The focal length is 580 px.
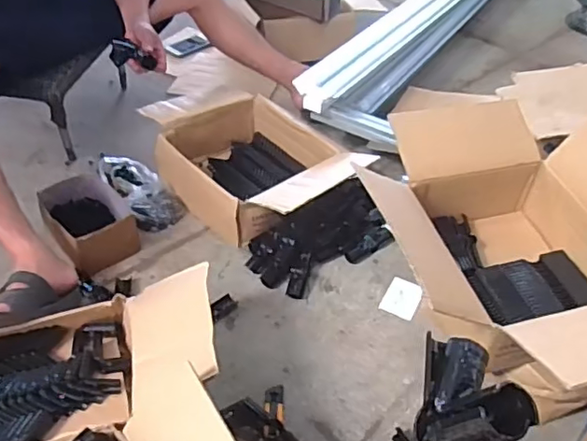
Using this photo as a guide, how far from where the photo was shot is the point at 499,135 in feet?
3.483

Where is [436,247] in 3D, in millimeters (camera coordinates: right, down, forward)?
(212, 41, 863)

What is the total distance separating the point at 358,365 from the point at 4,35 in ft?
3.275

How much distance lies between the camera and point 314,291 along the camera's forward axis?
1.162 metres

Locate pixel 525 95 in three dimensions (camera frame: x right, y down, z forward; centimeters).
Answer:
(60.4, -32.1, 152.3)

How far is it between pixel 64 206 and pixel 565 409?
41.85 inches

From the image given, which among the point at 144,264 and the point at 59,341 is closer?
the point at 59,341

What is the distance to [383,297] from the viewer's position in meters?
1.160

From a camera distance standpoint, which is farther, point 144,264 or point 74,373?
point 144,264

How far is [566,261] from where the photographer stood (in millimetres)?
1008

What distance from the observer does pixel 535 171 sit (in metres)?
1.084

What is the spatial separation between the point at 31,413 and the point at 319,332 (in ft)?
1.657

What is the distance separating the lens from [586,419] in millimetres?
931

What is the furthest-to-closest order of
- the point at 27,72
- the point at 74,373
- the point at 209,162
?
the point at 209,162 → the point at 27,72 → the point at 74,373

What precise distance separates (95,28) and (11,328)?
0.820 meters

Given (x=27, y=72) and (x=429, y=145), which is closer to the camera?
(x=429, y=145)

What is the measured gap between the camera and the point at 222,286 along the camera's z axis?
116.5cm

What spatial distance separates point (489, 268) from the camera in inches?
39.35

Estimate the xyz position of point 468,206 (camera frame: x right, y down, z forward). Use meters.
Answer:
(0.331, -0.025, 1.099)

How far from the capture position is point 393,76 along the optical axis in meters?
1.563

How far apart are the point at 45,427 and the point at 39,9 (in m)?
0.898

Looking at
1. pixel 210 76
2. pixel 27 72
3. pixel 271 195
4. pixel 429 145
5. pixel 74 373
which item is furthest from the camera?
pixel 210 76

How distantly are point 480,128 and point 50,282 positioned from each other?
820mm
